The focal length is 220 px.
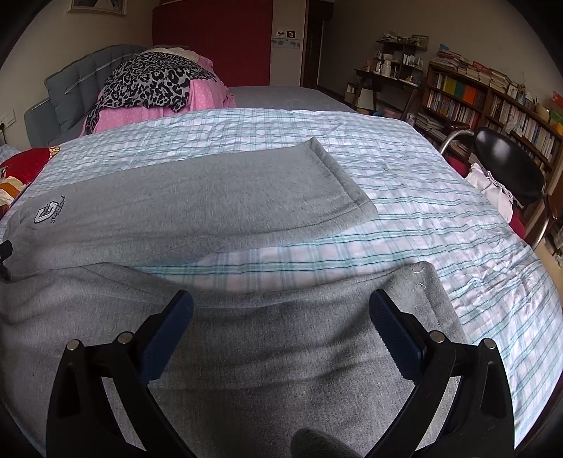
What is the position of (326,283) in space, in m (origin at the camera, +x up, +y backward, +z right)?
(-0.051, -0.204, 0.047)

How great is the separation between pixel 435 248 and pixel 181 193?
37.0 centimetres

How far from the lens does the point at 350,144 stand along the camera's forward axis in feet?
1.489

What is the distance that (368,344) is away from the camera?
13.9 cm

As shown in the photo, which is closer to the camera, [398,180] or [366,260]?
[366,260]

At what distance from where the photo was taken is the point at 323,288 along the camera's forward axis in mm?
197

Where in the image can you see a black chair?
(507, 169)

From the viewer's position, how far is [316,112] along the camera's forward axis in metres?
0.554

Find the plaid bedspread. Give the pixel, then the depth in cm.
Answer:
[422,211], 29.0 cm

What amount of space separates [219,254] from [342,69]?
4.606 meters

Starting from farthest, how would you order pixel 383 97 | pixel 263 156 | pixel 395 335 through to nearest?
pixel 383 97 > pixel 263 156 > pixel 395 335

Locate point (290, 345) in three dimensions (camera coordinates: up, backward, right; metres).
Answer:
(-0.087, -0.148, 0.009)

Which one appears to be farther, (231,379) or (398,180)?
(398,180)

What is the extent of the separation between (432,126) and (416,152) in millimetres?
1941

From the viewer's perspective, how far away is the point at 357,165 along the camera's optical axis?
0.388 meters

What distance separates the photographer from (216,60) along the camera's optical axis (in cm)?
235.1

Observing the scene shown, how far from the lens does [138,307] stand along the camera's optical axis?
0.161 meters

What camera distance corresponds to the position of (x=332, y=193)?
0.300m

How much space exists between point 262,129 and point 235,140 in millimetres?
78
